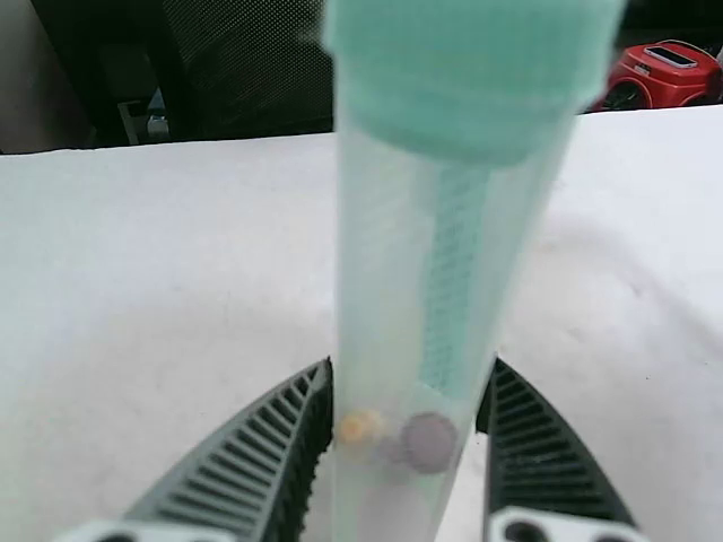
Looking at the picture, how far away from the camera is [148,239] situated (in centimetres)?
34.6

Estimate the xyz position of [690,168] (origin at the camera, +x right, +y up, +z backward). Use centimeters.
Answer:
(26.4, 8.4, -41.1)

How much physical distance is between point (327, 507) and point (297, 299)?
0.126 meters

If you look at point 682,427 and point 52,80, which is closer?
point 682,427

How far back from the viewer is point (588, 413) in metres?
0.249

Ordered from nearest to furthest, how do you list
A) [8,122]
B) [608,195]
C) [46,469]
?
[46,469]
[608,195]
[8,122]

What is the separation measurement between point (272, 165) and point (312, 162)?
32 mm

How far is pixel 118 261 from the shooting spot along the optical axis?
13.00 inches

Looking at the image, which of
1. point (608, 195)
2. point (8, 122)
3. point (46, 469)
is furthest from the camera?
point (8, 122)

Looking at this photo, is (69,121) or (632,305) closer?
(632,305)

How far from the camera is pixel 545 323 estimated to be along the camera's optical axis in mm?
291

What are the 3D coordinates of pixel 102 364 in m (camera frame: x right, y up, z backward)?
(-0.137, -0.048, -0.270)

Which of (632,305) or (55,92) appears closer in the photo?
(632,305)

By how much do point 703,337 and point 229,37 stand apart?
0.607 m

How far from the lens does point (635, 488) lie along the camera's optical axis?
0.728 feet

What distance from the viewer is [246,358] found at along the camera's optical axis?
272 mm

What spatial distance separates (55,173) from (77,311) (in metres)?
0.169

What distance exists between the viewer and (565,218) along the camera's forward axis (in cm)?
36.2

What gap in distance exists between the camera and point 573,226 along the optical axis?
14.02 inches

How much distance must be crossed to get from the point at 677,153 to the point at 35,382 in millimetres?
490

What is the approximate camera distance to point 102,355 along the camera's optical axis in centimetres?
27.4

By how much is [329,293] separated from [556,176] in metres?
0.205

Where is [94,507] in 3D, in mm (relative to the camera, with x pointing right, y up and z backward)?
(-112, -98, -214)
